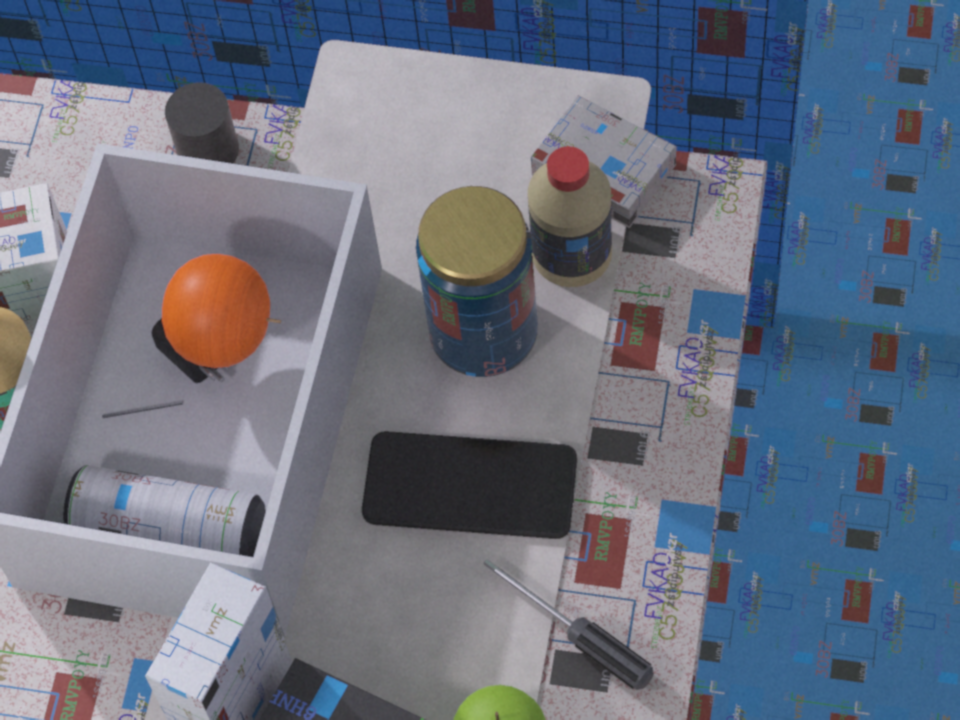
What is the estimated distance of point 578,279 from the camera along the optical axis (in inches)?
71.25

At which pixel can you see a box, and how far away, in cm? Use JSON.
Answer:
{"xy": [614, 154], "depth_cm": 183.9}

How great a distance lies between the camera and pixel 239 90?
2.505 meters

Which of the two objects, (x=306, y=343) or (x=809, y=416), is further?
(x=809, y=416)

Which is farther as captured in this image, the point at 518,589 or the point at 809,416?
the point at 809,416

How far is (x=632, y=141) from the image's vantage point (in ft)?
6.047

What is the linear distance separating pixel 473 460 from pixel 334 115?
1.059ft

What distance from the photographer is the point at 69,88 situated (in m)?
1.932

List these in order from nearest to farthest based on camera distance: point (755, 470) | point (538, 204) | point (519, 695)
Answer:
1. point (519, 695)
2. point (538, 204)
3. point (755, 470)

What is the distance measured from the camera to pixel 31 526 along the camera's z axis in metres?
1.621

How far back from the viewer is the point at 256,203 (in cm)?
177.3

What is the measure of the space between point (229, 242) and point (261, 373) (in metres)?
0.108

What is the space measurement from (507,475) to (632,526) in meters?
0.096

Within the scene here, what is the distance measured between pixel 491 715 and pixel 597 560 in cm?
16.5

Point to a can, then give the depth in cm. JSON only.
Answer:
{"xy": [164, 510], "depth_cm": 169.2}

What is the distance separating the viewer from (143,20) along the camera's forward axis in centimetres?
242.1

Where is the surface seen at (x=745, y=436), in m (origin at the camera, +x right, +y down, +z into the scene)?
(0.293, 0.084, 2.694)

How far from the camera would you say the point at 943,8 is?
2.944 meters

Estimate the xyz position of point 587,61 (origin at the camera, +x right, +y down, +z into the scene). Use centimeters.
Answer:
(10.3, -28.7, 235.1)
